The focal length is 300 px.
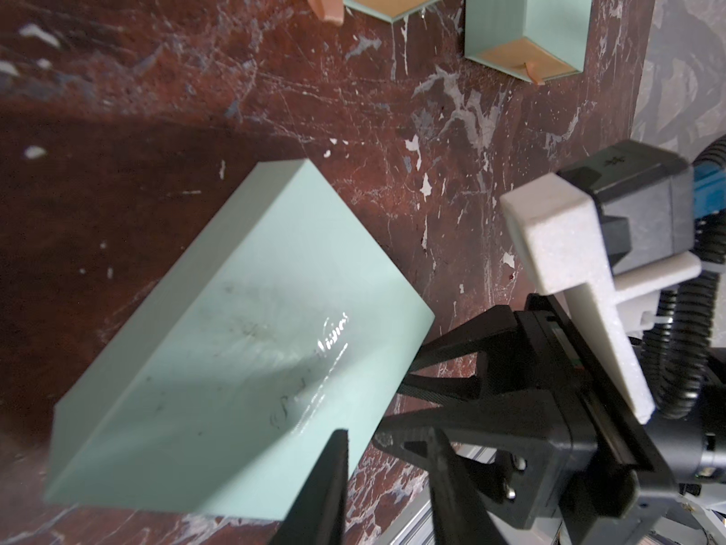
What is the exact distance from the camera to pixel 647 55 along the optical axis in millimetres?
464

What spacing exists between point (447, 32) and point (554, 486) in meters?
0.21

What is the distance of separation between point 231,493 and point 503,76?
0.26m

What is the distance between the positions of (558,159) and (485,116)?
146 millimetres

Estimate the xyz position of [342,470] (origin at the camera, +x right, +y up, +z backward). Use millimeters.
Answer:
(-5, -52, -86)

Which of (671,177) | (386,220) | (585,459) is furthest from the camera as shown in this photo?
(386,220)

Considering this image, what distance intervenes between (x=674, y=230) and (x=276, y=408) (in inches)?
5.09

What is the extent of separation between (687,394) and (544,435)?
61 millimetres

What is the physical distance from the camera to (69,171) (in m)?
0.09

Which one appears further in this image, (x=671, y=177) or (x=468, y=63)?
(x=468, y=63)

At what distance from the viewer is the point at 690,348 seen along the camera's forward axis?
4.14 inches

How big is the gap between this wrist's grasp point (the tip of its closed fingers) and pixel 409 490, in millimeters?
173

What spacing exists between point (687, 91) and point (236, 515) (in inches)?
28.81

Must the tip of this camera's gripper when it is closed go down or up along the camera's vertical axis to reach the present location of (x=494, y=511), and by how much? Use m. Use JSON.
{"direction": "down", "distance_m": 0.051}

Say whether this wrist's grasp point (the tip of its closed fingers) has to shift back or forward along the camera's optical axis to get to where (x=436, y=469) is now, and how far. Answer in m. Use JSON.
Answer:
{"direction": "back", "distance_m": 0.018}

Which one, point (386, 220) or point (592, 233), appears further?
point (386, 220)

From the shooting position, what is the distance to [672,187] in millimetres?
74

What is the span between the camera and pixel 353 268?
0.354ft

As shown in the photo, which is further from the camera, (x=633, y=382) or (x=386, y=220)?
(x=386, y=220)

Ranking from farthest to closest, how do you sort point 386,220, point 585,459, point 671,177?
point 386,220 > point 585,459 > point 671,177

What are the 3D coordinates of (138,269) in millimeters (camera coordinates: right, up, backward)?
(-69, 1, -100)

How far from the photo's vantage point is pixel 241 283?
8.5 cm

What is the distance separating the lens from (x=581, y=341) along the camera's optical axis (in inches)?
5.26

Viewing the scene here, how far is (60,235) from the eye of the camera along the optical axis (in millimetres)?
88

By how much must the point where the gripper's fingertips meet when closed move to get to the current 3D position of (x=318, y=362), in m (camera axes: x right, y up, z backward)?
(-0.023, 0.021, -0.012)

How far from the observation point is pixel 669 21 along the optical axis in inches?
17.21

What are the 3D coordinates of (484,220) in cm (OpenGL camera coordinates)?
(9.2, 3.6, -22.3)
